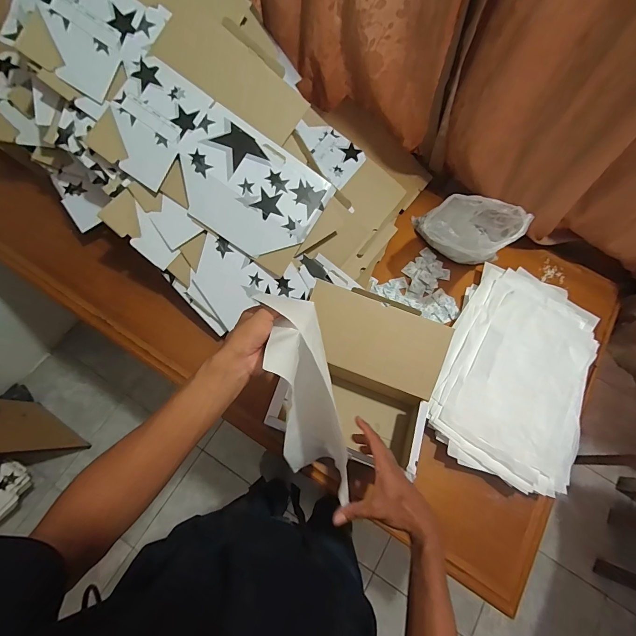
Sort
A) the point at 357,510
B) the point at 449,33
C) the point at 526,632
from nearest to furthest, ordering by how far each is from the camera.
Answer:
the point at 357,510, the point at 449,33, the point at 526,632

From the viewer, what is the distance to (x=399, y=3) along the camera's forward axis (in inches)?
23.55

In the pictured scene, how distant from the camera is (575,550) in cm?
130.5

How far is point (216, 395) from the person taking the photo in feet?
1.258

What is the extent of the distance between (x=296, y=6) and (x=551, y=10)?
481 mm

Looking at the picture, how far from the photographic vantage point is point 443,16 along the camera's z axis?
57.1 centimetres

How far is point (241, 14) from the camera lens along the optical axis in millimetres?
640

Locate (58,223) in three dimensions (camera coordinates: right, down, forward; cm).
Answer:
(-61.4, -22.3, 79.2)

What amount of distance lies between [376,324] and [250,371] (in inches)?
12.65

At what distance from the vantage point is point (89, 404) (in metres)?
1.445

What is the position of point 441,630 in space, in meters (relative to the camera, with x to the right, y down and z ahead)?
(0.134, 0.341, 0.366)

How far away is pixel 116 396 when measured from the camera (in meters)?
1.496

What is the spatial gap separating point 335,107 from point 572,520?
1.757 m

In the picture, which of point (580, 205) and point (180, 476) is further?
point (180, 476)

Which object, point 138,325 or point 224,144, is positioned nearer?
point 224,144

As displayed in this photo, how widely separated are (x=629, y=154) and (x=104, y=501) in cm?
93.1

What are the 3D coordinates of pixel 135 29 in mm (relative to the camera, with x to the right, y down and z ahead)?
(-317, -501, 583)

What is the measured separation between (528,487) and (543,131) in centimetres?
65.5

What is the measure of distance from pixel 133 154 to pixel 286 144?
284 millimetres

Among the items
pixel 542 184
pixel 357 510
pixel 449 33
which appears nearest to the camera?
pixel 357 510

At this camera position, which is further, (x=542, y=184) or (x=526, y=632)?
(x=526, y=632)

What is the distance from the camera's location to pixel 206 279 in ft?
2.212

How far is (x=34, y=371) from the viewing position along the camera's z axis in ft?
4.499
